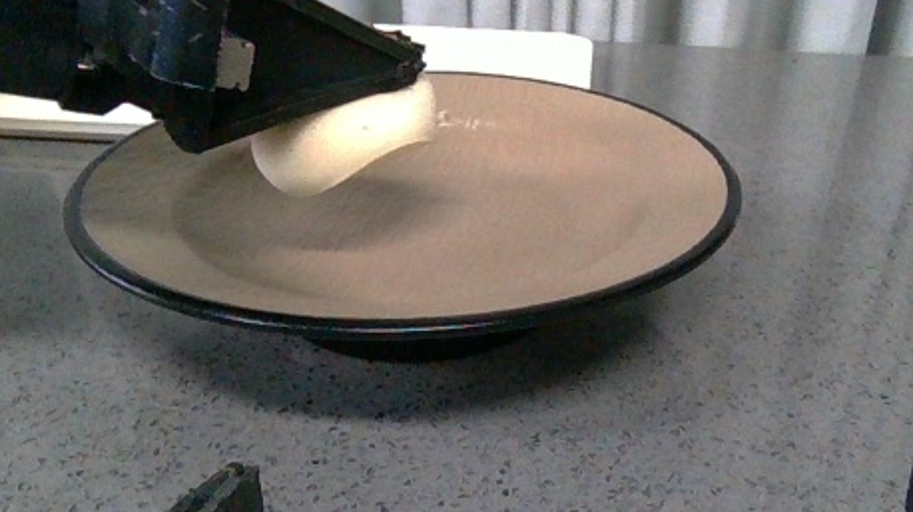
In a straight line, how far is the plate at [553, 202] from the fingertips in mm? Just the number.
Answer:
219
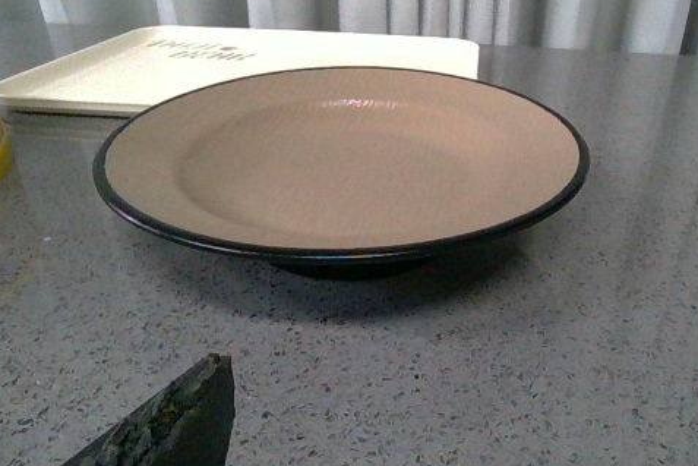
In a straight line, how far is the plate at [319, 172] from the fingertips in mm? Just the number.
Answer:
227
